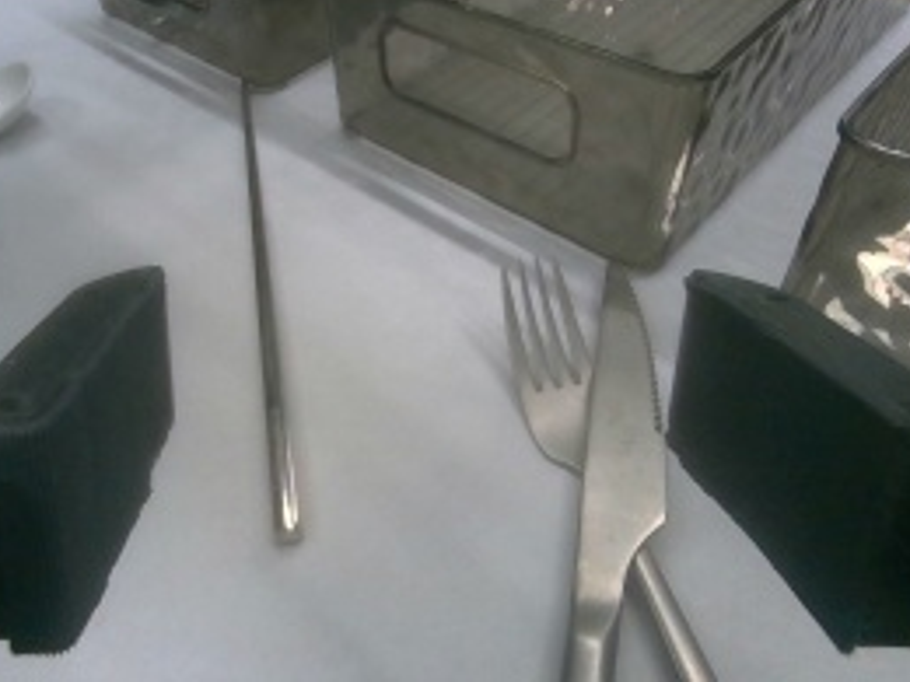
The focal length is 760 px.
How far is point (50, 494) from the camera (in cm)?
6.4
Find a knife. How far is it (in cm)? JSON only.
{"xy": [624, 487], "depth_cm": 19.8}
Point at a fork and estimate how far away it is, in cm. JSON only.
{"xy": [551, 358], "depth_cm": 23.6}
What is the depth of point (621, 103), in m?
0.22
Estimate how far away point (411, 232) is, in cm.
28.4
